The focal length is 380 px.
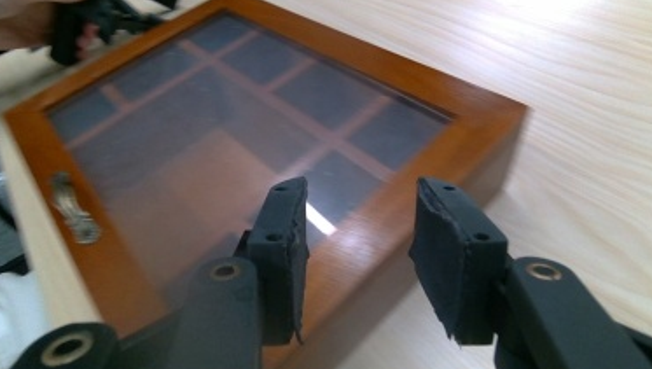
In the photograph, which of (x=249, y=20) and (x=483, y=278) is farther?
(x=249, y=20)

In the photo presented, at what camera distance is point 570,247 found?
0.635ft

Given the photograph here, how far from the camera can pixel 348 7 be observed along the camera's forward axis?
1.250ft

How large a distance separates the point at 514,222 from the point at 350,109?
0.11m

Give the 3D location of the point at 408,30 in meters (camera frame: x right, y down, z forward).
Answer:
(0.074, -0.138, 0.339)

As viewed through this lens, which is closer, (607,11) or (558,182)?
(558,182)

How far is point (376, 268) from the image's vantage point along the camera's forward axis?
6.01 inches

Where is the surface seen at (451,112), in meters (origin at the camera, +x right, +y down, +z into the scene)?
(0.066, -0.038, 0.198)

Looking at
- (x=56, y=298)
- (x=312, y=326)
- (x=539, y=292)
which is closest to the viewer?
(x=539, y=292)

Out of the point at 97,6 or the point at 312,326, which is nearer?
the point at 312,326

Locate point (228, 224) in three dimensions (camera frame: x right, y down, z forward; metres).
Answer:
(-0.048, 0.020, 0.186)

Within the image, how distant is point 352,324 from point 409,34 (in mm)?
266

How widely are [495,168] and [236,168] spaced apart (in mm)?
136

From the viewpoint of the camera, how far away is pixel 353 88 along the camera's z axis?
8.97 inches

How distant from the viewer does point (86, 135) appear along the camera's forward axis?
9.52 inches

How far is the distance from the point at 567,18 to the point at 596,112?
0.379 ft

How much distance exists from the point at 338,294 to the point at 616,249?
5.85 inches

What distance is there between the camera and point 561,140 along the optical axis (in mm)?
236

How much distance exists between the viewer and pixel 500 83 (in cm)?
27.7

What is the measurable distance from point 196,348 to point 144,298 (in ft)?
0.39

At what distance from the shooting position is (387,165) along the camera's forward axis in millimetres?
186

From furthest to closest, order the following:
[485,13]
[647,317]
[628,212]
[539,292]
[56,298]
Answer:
[485,13] > [56,298] > [628,212] > [647,317] > [539,292]

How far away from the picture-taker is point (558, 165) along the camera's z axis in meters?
0.23
